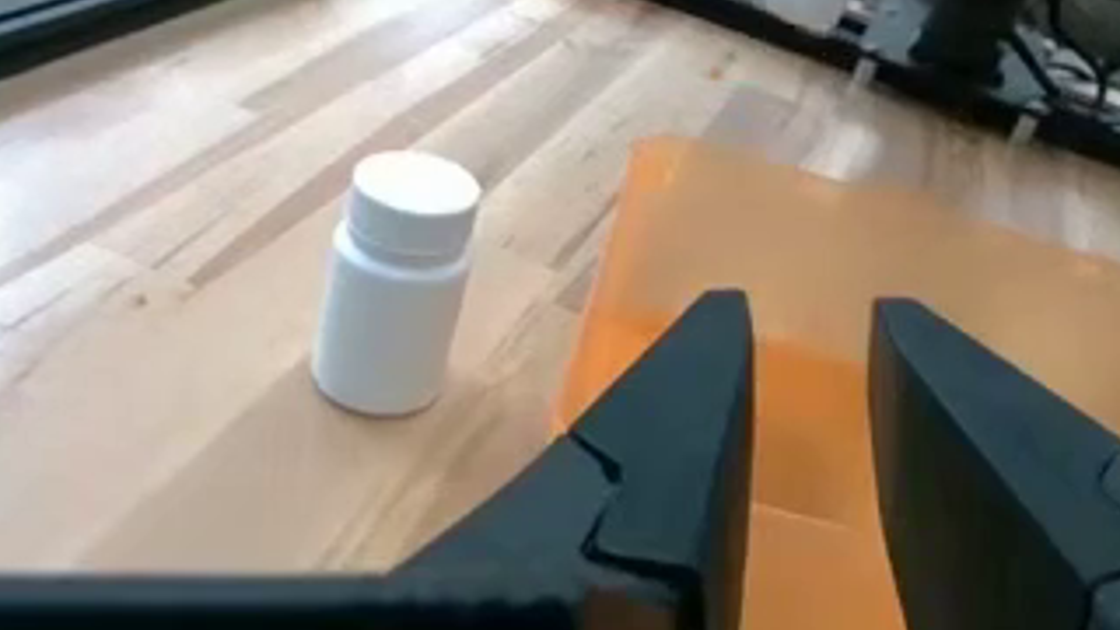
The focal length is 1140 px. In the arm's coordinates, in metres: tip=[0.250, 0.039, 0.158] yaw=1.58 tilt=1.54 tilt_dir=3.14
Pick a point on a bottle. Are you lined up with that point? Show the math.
Bottle: pixel (411, 201)
Where the gripper would land if it went straight down: below the image
Error right in the image: about -0.073 m
Error up in the image: about 0.190 m
Image right, in the arm's axes = (cos(yaw), sin(yaw)) = (cos(1.58), sin(1.58)) = (-0.009, 1.000)
Image up, in the arm's axes = (-sin(yaw), cos(yaw)) = (-1.000, -0.009)
Move = error right * image right + error up * image up = -0.073 * (-0.009, 1.000) + 0.190 * (-1.000, -0.009) = (-0.189, -0.075) m
New position = tip + move = (0.250, 0.039) + (-0.189, -0.075) = (0.061, -0.036) m
Distance to move = sqrt((-0.189)^2 + (-0.075)^2) = 0.203 m
Lined up (within 0.02 m)? 0.203 >= 0.02, so no
